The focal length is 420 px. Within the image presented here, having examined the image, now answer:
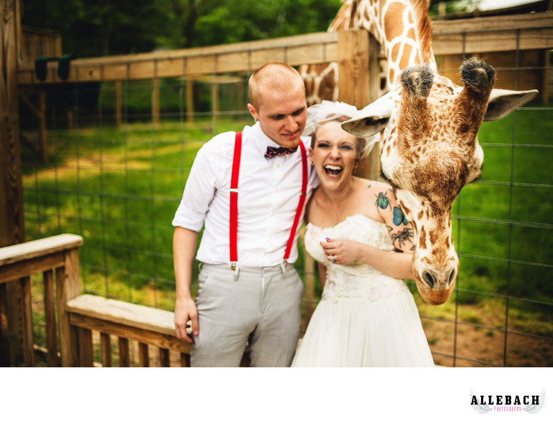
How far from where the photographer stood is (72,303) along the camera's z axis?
2355mm

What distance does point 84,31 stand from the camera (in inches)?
477

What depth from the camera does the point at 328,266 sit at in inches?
74.6

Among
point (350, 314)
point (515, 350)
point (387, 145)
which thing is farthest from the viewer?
point (515, 350)

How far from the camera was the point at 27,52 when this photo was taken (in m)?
3.50

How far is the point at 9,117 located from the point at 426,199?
8.99 feet

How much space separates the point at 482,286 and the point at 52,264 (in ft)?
11.8

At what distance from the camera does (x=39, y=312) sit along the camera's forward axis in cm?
372

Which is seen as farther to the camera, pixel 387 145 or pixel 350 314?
pixel 350 314

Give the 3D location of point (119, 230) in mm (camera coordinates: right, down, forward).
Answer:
(-1913, 156, 5070)

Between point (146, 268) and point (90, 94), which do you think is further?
point (146, 268)

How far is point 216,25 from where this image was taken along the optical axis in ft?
43.8

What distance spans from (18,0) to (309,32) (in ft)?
41.7

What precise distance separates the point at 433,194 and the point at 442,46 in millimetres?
998

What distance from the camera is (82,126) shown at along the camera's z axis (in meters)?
6.34

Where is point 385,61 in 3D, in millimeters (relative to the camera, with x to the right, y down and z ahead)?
(565, -812, 2162)

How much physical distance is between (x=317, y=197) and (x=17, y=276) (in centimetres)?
156

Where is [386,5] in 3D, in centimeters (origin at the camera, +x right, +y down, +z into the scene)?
(52, -100, 196)

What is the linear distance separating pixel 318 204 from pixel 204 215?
0.52 meters

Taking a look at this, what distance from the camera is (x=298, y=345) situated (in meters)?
2.12

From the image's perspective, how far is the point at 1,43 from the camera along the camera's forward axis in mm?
2748

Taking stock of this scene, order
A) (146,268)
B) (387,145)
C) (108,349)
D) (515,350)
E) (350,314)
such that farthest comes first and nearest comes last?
(146,268), (515,350), (108,349), (350,314), (387,145)

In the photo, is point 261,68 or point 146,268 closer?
point 261,68
